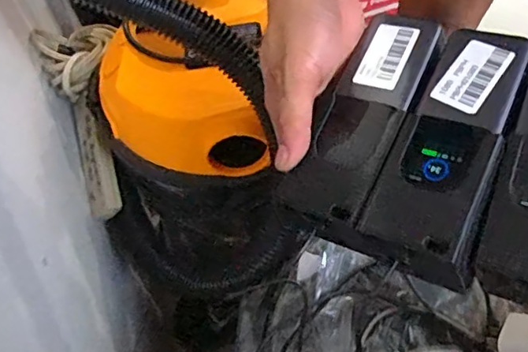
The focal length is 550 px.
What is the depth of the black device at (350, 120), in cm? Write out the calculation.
Edges: (407, 17), (310, 220)
True size ≈ 14.3 cm
Size in the image = √((407 - 310)² + (220 - 17)²) = 225 px
Distance from the camera = focal length · true size / size in the image = 550 · 14.3 / 225 = 35.0 cm
